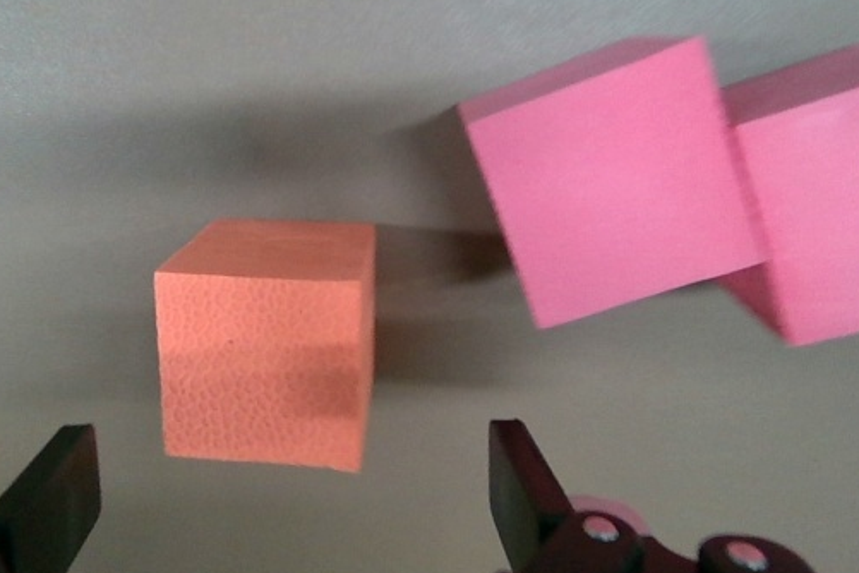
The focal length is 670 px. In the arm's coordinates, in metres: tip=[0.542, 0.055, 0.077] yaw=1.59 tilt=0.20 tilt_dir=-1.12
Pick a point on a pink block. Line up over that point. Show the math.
Pink block: at (606, 160)
Going straight down, the gripper lands at: (311, 393)
Gap right in the picture ≈ 0.073 m
Gap up in the picture ≈ 0.066 m
Picture right, in the arm's axes = (cos(yaw), sin(yaw)) = (cos(1.59), sin(1.59)) = (-0.019, 1.000)
Picture up, in the arm's axes = (-sin(yaw), cos(yaw)) = (-1.000, -0.019)
Move = gap right * picture right + gap up * picture up = 0.073 * (-0.019, 1.000) + 0.066 * (-1.000, -0.019) = (-0.067, 0.072) m
Target = tip + move = (0.542, 0.055) + (-0.067, 0.072) = (0.475, 0.127) m
Distance to move = sqrt((-0.067)^2 + 0.072^2) = 0.098 m
Lined up before the move (within 0.02 m)? 0.098 >= 0.02, so no
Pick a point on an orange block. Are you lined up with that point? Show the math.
Orange block: at (263, 302)
Going straight down, the gripper lands at: (311, 393)
Gap right in the picture ≈ -0.012 m
Gap up in the picture ≈ 0.026 m
Picture right, in the arm's axes = (cos(yaw), sin(yaw)) = (cos(1.59), sin(1.59)) = (-0.019, 1.000)
Picture up, in the arm's axes = (-sin(yaw), cos(yaw)) = (-1.000, -0.019)
Move = gap right * picture right + gap up * picture up = -0.012 * (-0.019, 1.000) + 0.026 * (-1.000, -0.019) = (-0.026, -0.012) m
Target = tip + move = (0.542, 0.055) + (-0.026, -0.012) = (0.516, 0.043) m
Distance to move = sqrt((-0.026)^2 + (-0.012)^2) = 0.029 m
Lined up (within 0.02 m)? 0.029 >= 0.02, so no
